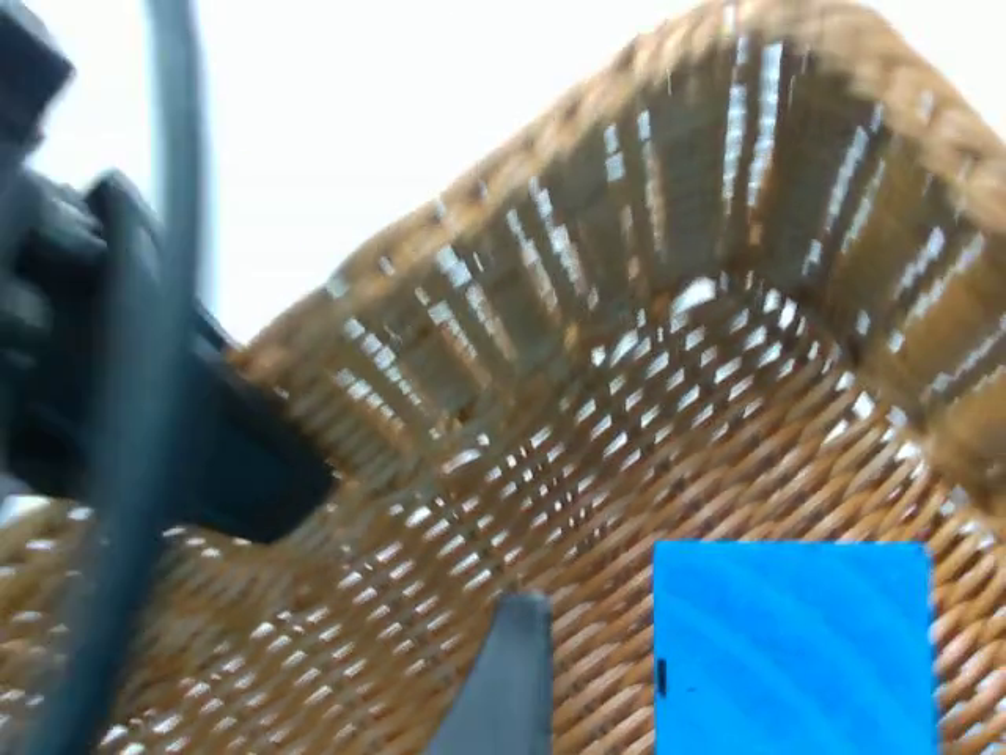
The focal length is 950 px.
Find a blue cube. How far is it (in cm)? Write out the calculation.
Location: (796, 651)
Edge pixels: (654, 648), (934, 648)
Apparent span = 934 - 654 = 280 px
True span: about 4.1 cm
Distance from the camera = focal length * true span / apparent span = 950 * 4.1 / 280 = 13.9 cm
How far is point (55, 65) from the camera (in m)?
0.154
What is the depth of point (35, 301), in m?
0.152
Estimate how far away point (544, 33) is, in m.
0.381
